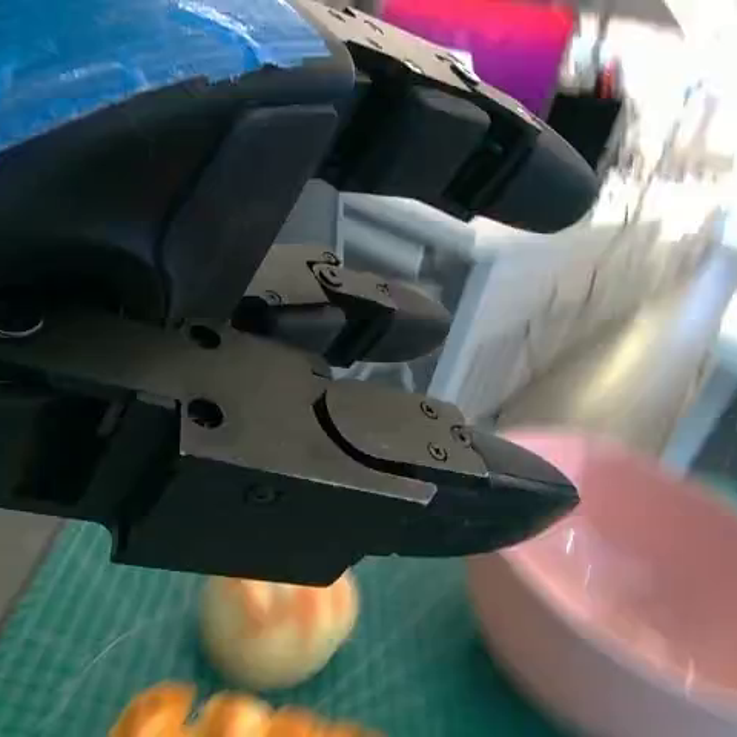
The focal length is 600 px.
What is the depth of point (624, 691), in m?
0.242
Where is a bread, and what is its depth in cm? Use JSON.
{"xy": [271, 636], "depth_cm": 27.7}
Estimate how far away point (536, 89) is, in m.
1.307
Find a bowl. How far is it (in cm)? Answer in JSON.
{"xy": [656, 614], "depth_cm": 37.2}
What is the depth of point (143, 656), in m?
0.286
